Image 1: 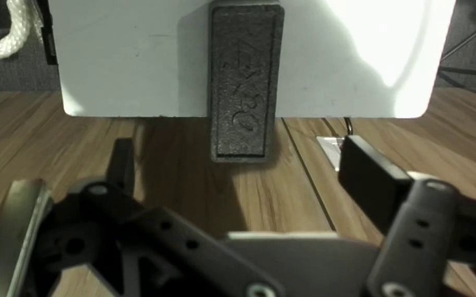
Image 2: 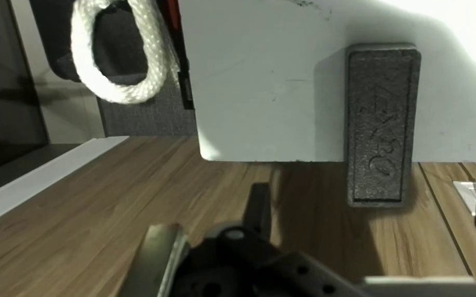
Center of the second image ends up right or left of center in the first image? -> left
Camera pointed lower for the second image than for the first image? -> no
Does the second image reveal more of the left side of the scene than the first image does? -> yes
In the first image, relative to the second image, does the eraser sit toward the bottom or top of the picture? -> top
